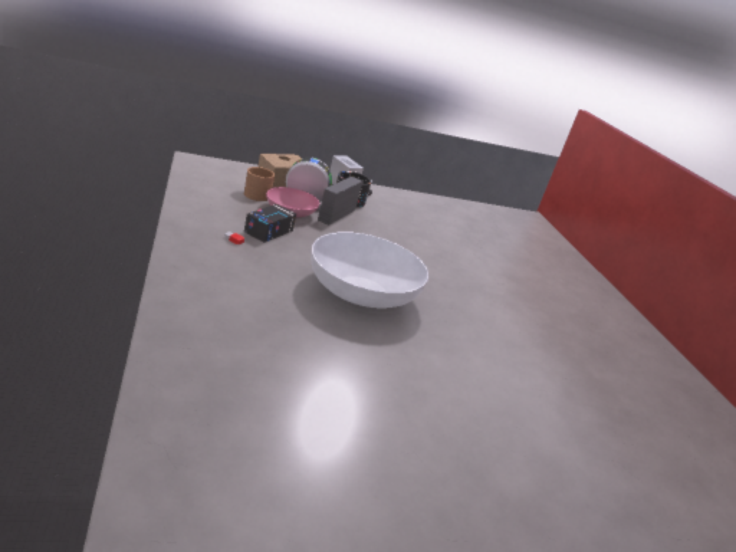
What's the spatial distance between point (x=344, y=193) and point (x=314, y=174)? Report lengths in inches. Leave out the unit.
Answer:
2.9
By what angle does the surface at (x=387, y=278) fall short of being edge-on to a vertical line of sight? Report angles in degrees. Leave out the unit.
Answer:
63
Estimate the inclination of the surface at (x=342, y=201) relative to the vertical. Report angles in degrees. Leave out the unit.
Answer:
1
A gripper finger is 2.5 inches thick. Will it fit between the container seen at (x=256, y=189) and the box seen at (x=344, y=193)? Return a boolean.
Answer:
true
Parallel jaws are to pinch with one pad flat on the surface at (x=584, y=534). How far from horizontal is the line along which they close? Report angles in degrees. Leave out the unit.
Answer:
90
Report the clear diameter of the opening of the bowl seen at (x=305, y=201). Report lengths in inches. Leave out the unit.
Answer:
3.7
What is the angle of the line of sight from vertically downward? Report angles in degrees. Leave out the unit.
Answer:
62
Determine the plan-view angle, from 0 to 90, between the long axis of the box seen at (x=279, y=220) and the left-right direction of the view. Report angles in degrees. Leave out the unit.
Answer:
59
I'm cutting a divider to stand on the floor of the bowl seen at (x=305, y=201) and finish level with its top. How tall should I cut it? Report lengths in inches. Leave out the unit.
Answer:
1.0
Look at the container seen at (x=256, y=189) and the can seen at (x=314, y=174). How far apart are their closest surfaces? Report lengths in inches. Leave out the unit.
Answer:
0.9
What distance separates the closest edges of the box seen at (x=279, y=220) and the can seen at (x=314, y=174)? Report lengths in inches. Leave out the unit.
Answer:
4.3
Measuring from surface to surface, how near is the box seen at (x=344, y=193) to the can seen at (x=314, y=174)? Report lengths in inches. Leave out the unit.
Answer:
0.6
